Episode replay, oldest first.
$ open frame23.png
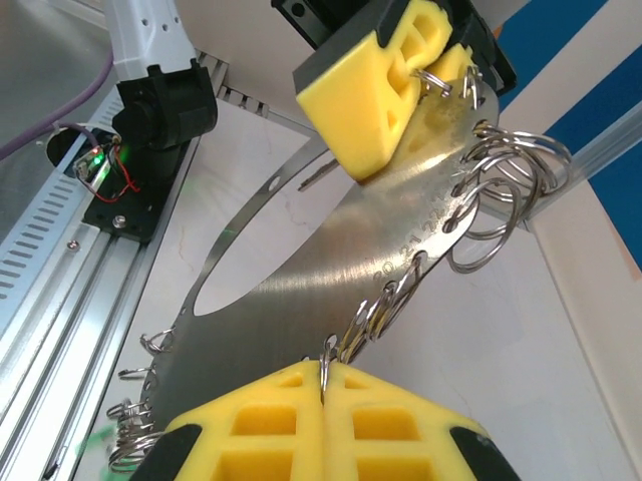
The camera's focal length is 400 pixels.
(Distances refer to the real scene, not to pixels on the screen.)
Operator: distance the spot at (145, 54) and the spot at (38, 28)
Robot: That's roughly 32.5 cm.
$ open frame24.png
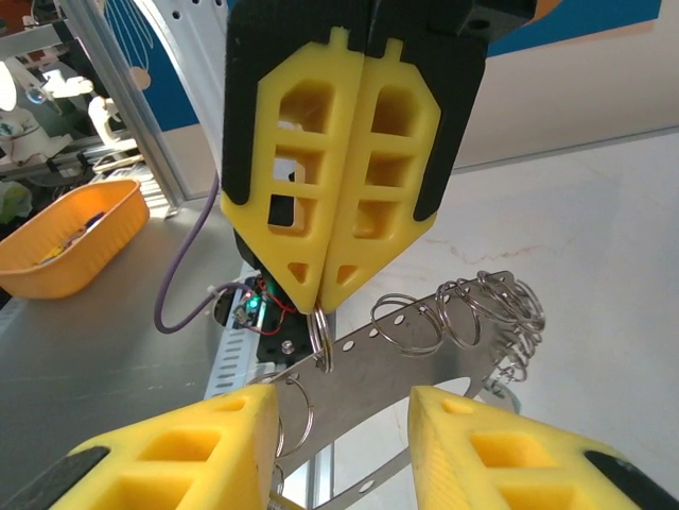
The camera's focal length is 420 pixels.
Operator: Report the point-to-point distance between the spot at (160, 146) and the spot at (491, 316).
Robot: About 68.2 cm, straight-line.
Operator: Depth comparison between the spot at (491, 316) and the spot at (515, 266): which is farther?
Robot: The spot at (515, 266) is further.
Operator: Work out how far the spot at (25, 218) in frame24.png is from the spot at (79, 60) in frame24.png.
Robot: My estimate is 244.6 cm.
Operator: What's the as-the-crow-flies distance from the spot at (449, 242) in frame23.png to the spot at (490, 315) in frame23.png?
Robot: Around 58.8 cm.
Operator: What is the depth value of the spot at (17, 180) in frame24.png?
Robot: About 111.6 cm.
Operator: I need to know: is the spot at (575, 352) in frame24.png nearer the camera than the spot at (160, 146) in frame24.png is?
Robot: Yes.
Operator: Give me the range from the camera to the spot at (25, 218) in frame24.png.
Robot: That's 286.5 cm.
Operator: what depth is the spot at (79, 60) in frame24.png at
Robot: Somewhere near 98.3 cm.
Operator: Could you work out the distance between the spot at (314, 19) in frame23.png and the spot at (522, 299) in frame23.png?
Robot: roughly 66.0 cm
